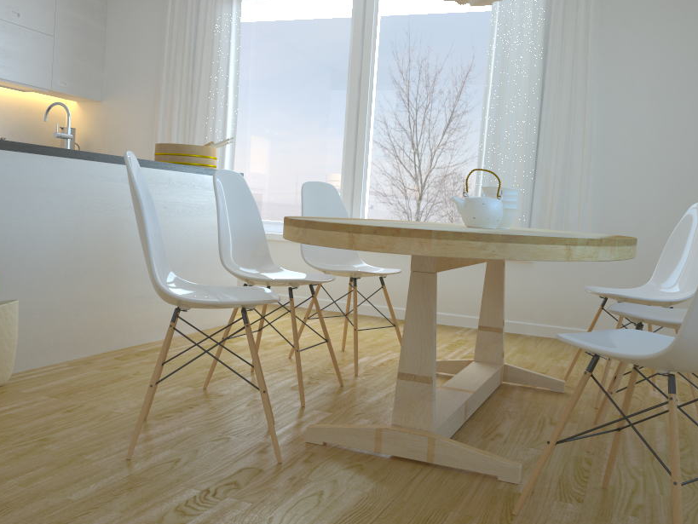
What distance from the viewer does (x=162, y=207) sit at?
3.94m

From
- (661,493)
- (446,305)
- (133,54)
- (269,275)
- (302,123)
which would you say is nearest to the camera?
(661,493)

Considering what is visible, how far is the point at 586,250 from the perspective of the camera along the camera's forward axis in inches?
84.5

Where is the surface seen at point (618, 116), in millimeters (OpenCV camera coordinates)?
(1724, -936, 4879)

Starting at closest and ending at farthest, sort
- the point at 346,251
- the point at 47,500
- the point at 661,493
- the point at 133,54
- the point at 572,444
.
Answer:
1. the point at 47,500
2. the point at 661,493
3. the point at 572,444
4. the point at 346,251
5. the point at 133,54

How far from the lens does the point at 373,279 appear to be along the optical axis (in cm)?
552

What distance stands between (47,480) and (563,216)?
3.79 meters

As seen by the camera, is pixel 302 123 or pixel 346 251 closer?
pixel 346 251

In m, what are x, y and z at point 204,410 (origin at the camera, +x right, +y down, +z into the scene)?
(-0.53, 0.54, 2.75)

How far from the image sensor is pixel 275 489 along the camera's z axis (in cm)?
204

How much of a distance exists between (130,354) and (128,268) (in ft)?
1.39

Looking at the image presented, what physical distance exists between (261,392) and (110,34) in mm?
4968

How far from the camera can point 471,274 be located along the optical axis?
5.26 meters

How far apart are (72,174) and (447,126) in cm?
290

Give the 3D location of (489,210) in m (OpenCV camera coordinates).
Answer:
(0.49, -0.18, 2.64)

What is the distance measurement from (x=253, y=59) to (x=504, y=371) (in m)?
3.50

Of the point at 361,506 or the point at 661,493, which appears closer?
the point at 361,506

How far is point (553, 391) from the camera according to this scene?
3469 mm

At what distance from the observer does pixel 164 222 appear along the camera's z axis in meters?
3.96

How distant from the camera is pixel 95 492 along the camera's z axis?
1.93 meters

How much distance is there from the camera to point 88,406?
268 cm

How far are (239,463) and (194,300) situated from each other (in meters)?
0.50

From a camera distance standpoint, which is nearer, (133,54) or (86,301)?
(86,301)
